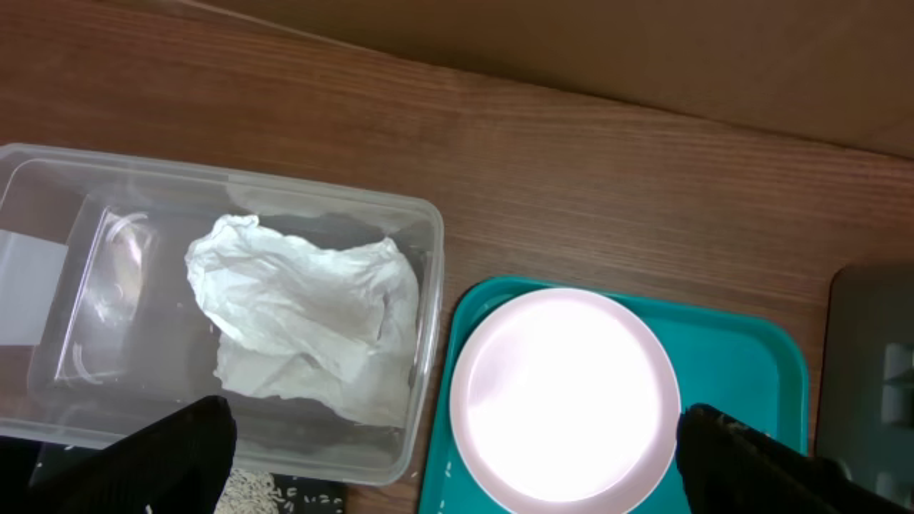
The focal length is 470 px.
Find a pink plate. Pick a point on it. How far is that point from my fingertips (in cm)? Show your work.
Where the fingertips would meet: at (453, 422), depth ~ 9.5 cm
Pink plate: at (566, 387), depth ~ 39.5 cm
Ahead = object depth - fingertip depth = 39.5 - 9.5 = 30.0 cm
Right of the fingertips ~ 9.3 cm
Down from the fingertips ~ 7.6 cm
Total distance = sqrt(ahead**2 + right**2 + down**2) = sqrt(30.0**2 + 9.3**2 + 7.6**2) = 32.3 cm
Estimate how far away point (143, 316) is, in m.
0.40
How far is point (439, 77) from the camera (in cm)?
45.1
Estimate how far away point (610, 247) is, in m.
0.42
